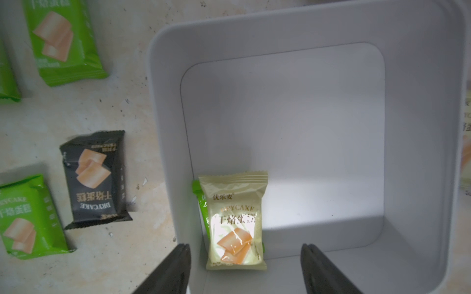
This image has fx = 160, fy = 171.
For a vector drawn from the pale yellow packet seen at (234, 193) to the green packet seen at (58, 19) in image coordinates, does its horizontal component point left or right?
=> left
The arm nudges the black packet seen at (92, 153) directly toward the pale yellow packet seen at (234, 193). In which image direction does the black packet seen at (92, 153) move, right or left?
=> right
